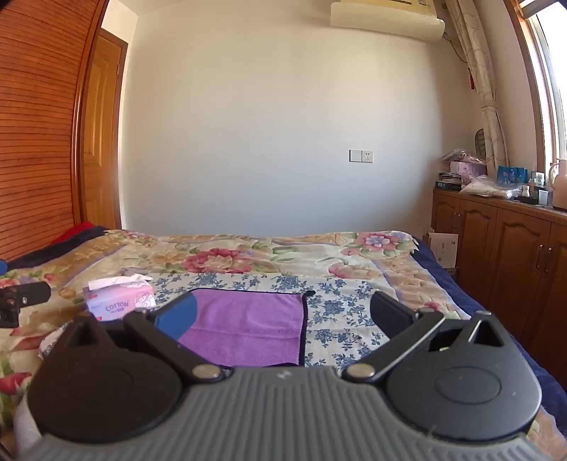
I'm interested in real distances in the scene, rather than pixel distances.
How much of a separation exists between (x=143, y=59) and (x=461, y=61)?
2583 mm

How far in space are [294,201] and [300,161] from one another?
27.6 cm

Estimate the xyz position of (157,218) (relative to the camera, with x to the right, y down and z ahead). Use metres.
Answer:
(-0.990, -0.110, 1.871)

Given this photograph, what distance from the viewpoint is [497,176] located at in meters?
1.163

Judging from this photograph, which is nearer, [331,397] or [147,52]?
[331,397]

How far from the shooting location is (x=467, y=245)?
1235 millimetres

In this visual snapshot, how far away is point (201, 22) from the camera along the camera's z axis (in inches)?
58.57

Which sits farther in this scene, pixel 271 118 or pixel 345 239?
pixel 271 118

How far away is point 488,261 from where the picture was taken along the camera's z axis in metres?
1.021

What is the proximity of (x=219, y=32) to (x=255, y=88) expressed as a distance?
592 millimetres

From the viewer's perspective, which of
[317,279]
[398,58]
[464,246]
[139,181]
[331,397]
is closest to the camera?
[331,397]

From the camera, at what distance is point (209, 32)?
1510 millimetres

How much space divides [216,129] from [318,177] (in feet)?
2.561

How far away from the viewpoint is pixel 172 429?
0.036 metres

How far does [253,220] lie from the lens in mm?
1822

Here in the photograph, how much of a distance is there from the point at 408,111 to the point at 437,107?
257mm

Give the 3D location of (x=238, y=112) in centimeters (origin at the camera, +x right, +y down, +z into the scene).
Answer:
(-31.8, -82.0, 165.6)

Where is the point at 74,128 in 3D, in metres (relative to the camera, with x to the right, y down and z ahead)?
(-0.905, -0.447, 0.790)

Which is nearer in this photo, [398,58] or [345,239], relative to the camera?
[345,239]

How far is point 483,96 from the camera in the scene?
1139 mm

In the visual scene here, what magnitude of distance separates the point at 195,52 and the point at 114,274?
1722 mm

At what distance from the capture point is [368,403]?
4.5 cm

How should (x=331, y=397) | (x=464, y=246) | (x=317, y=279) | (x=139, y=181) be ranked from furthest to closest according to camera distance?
1. (x=139, y=181)
2. (x=464, y=246)
3. (x=317, y=279)
4. (x=331, y=397)
